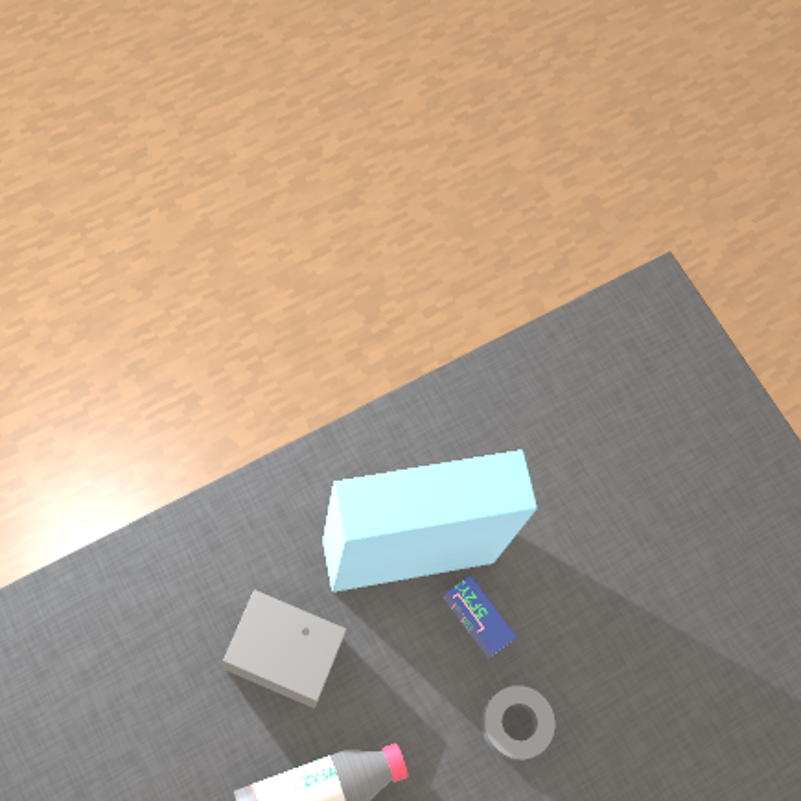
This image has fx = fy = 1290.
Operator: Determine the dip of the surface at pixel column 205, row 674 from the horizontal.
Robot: 0°.
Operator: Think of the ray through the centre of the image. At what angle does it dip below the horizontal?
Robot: 70°.
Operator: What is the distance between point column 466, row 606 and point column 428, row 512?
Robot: 0.19 m.
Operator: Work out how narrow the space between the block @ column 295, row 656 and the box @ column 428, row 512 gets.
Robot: 0.04 m.
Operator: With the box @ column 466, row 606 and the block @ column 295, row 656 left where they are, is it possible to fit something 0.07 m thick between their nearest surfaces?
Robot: Yep.
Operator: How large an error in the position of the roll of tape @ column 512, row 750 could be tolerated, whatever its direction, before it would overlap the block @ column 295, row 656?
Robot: 0.14 m.
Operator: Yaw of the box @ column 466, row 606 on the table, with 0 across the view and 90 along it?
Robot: 53°.
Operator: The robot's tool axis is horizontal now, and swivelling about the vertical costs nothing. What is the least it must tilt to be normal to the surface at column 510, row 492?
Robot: 90°.
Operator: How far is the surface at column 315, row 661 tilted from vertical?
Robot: 90°.
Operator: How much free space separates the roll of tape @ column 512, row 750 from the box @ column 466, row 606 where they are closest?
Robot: 0.03 m.
